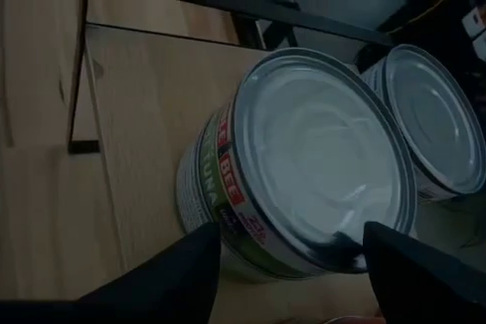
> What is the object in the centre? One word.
Can
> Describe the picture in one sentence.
Two cans with silver lids sit near a light wooden surface, with dark gripper fingers at the bottom of the view.
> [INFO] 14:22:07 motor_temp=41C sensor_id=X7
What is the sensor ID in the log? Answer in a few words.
The sensor ID is X7.
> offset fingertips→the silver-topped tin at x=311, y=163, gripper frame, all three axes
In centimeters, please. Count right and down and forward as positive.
(+0.7, -2.1, +1.4)
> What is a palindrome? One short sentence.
A palindrome is a word or phrase that reads the same forwards and backwards.
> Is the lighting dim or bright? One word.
Dim
